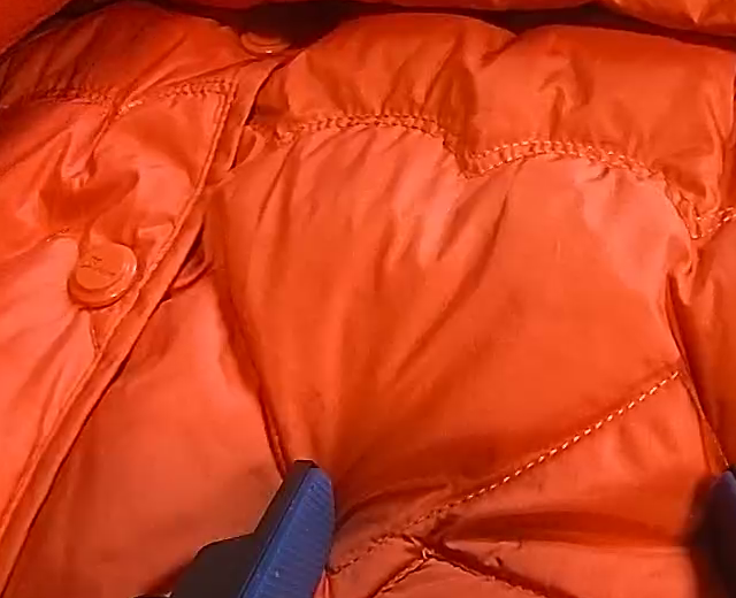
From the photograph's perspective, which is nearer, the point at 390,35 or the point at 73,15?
the point at 390,35

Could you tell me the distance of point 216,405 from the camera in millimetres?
122

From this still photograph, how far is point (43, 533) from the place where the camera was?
0.364ft

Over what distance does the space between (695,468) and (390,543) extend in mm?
49

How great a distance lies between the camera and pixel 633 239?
12.5cm

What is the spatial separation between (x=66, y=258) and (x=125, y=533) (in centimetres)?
7.2

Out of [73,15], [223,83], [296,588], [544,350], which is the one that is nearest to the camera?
[296,588]

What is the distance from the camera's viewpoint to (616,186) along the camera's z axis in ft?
0.432

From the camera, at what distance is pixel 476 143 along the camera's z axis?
14.3cm

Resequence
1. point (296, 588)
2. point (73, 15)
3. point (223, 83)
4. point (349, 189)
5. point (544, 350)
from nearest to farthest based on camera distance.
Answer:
point (296, 588), point (544, 350), point (349, 189), point (223, 83), point (73, 15)

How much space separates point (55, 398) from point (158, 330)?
0.025 metres

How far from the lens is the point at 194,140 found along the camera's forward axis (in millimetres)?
169

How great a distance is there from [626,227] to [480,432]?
0.049 metres

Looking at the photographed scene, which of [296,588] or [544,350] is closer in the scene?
[296,588]

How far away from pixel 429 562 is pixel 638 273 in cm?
6.3

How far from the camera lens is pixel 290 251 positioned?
0.137 m

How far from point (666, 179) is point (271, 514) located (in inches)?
3.85

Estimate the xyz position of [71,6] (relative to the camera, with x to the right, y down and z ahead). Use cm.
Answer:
(-10.5, -9.7, 21.4)

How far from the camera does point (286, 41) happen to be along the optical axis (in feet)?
0.626

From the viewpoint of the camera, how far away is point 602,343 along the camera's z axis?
11.5cm

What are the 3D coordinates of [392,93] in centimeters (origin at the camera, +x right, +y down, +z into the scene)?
(0.5, -4.7, 15.9)

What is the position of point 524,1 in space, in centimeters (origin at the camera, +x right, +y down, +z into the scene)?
(3.5, -7.1, 15.6)

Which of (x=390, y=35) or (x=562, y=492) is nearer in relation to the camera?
(x=562, y=492)
